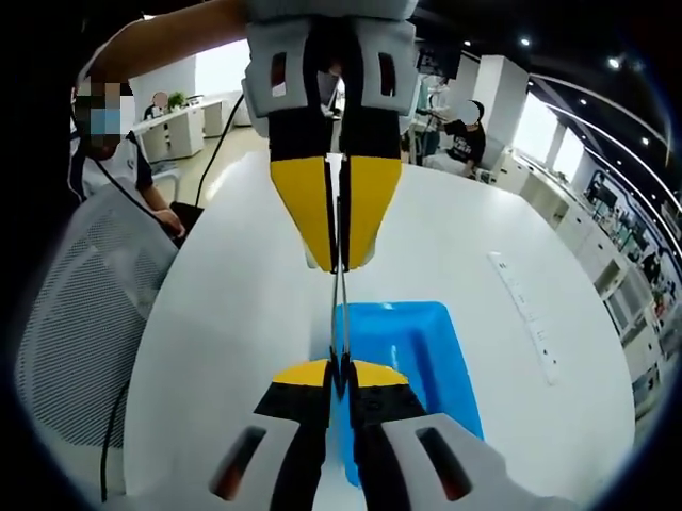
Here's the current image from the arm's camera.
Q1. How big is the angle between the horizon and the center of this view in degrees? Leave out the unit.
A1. 43

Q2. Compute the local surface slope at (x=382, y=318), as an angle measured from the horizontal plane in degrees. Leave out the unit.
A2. 84

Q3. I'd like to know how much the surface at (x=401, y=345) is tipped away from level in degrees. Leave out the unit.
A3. 3

